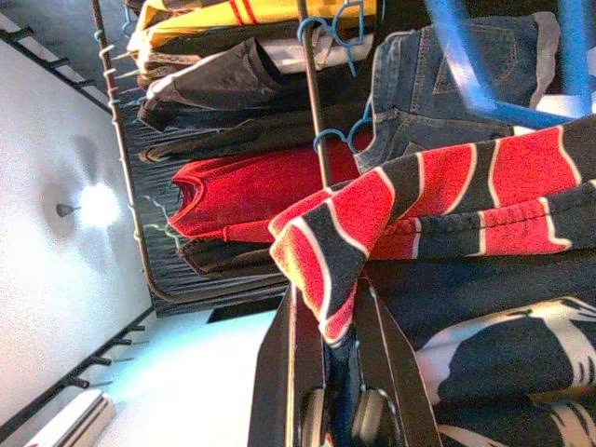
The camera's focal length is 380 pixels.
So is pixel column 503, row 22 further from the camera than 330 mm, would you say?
Yes.
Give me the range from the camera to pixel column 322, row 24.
635 mm.
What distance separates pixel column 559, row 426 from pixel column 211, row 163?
794 mm.
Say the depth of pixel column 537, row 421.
97 mm.
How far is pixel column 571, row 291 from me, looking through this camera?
112 mm.
